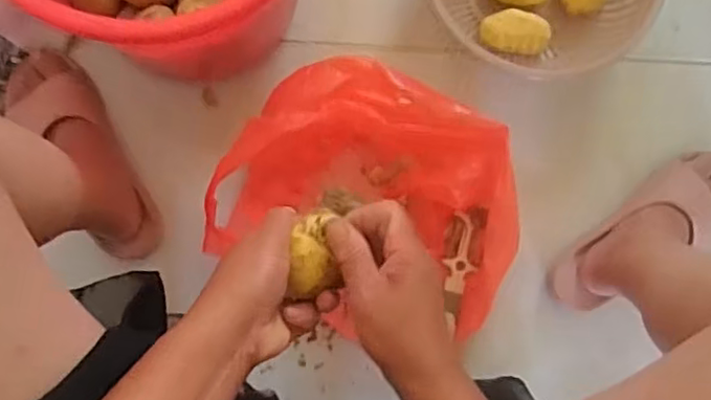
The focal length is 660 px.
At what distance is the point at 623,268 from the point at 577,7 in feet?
1.009

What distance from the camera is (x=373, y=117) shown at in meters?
0.670

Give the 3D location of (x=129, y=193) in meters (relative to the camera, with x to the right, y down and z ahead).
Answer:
(-0.235, -0.006, 0.683)

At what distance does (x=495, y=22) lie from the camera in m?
0.746

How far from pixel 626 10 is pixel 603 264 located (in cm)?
29.5

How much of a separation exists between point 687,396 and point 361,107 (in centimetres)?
41.3

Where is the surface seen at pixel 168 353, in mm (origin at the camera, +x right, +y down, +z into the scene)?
(-109, 90, 379)

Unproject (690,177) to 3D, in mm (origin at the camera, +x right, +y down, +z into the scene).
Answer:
(367, -23, 729)

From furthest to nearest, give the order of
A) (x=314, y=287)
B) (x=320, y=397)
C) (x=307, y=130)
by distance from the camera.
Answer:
1. (x=320, y=397)
2. (x=307, y=130)
3. (x=314, y=287)

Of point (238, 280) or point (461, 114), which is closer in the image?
point (238, 280)

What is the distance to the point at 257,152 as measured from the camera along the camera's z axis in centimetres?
64.5

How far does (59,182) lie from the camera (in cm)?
45.5

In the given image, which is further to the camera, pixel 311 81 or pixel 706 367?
pixel 311 81

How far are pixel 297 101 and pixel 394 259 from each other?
31.4cm

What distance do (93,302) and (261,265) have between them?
0.284 metres

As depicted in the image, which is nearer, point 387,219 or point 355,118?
point 387,219

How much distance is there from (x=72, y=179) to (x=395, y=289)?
0.251m

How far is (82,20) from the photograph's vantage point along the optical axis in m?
0.496

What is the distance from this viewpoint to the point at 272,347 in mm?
422

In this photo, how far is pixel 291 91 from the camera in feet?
2.275

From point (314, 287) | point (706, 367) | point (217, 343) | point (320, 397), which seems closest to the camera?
point (706, 367)

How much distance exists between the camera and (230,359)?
39.7 cm

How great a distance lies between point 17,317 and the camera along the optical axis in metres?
0.330
